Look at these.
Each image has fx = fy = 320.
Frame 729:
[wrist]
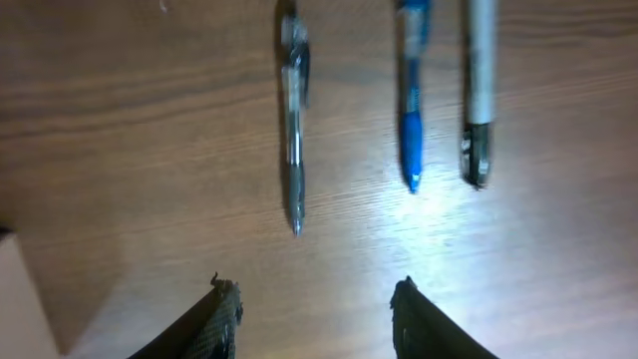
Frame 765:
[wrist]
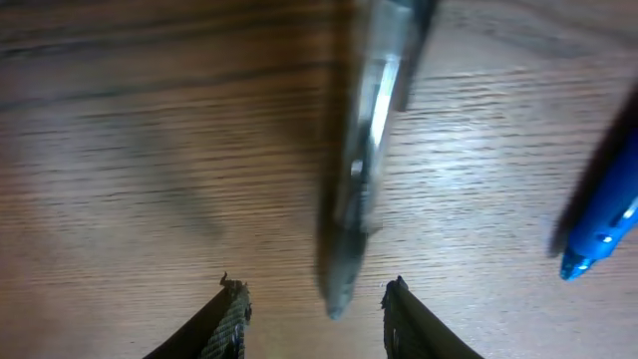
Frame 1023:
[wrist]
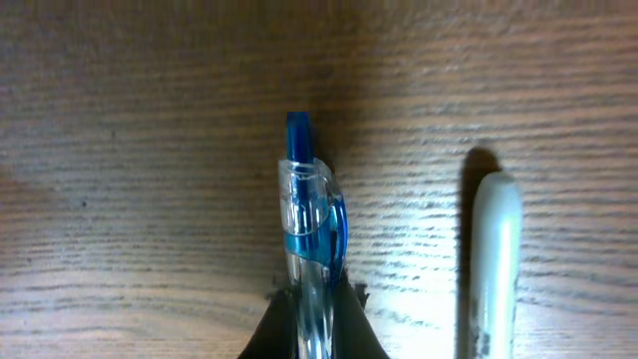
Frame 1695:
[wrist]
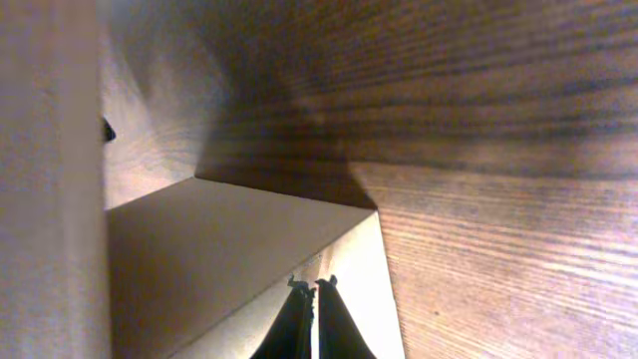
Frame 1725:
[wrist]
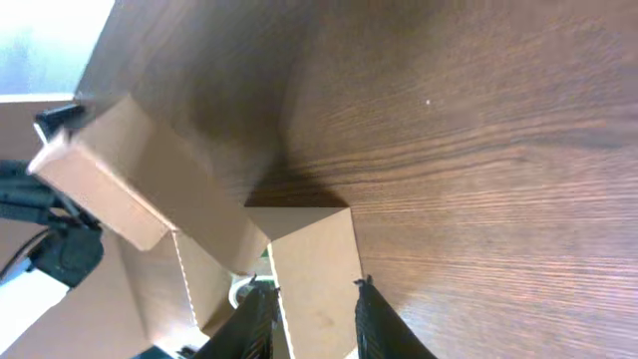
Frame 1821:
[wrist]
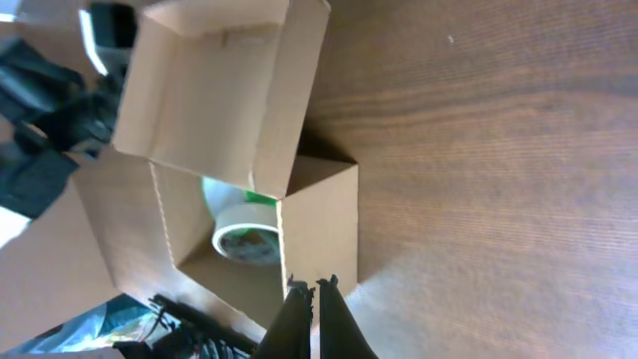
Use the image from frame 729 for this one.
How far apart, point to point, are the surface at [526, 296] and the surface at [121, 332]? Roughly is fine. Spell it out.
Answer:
thirty-five centimetres
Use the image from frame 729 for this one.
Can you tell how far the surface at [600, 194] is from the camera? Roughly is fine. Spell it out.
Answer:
twenty-five centimetres
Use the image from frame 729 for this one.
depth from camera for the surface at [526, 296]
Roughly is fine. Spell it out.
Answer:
thirty centimetres
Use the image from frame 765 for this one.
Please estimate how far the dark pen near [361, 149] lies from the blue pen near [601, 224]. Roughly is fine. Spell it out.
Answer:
seven centimetres
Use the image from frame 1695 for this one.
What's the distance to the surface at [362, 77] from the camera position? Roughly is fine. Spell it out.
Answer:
eleven centimetres
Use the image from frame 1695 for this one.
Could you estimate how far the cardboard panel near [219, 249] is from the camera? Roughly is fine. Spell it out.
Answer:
thirteen centimetres
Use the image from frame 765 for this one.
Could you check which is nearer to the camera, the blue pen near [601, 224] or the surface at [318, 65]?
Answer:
the surface at [318, 65]
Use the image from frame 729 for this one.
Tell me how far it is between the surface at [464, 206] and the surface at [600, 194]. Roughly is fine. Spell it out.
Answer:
eleven centimetres
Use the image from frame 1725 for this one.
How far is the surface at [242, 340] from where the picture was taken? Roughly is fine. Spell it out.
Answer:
six centimetres
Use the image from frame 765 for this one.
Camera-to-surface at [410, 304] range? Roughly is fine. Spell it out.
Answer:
eight centimetres
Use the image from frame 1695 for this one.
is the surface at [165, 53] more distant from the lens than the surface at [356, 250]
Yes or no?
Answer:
yes
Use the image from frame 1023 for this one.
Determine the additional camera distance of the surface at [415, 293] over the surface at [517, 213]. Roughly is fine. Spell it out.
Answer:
two centimetres
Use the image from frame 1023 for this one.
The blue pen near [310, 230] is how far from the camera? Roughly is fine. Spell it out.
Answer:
eight centimetres
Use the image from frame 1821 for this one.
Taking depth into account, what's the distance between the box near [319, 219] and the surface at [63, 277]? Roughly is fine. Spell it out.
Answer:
one hundred two centimetres
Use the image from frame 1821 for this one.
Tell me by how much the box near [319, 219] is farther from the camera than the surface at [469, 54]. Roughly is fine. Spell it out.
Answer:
five centimetres
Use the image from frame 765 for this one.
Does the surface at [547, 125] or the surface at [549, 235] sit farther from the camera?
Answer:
the surface at [549, 235]
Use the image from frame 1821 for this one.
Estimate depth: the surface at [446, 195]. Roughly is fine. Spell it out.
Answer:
twenty-five centimetres
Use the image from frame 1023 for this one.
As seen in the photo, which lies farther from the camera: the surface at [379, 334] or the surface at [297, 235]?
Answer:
the surface at [379, 334]
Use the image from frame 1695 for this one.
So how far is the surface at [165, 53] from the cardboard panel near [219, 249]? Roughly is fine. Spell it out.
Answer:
sixteen centimetres
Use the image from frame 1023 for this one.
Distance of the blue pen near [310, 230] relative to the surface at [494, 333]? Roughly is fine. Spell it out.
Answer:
six centimetres
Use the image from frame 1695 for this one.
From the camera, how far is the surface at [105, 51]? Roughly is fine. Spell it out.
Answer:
thirty-two centimetres
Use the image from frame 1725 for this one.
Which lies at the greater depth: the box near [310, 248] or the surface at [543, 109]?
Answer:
the box near [310, 248]
